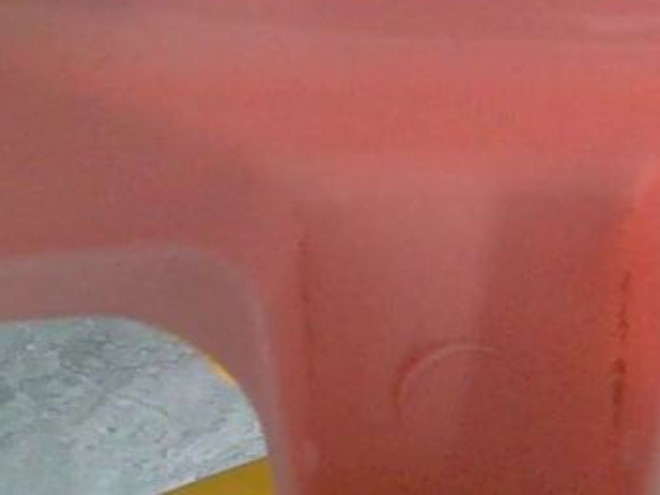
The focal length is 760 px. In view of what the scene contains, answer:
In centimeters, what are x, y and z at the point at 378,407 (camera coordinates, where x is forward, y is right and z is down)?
(5.2, 0.3, 1.1)

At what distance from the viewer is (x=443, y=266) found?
0.050 meters

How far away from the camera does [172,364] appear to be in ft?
0.416

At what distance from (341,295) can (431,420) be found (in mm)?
11

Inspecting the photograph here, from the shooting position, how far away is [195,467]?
0.489 feet

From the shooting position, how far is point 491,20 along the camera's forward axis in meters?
0.074

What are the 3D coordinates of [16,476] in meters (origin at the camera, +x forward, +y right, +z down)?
(0.150, -0.056, 0.041)

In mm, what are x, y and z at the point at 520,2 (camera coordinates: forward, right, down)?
(73, 19, -25)

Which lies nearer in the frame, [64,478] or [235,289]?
[235,289]

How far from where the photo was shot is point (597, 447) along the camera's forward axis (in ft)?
0.166

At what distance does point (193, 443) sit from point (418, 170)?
10.4cm

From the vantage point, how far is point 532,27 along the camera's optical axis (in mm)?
74

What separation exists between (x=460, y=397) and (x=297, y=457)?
12 mm

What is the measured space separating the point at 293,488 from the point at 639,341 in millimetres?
26

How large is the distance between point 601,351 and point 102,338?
0.090 metres

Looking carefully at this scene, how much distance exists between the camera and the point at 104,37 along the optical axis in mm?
74

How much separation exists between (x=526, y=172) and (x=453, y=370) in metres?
0.014

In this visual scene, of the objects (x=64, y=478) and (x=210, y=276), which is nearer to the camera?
(x=210, y=276)

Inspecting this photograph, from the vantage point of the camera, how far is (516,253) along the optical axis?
5.0 cm

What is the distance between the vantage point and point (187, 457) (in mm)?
147
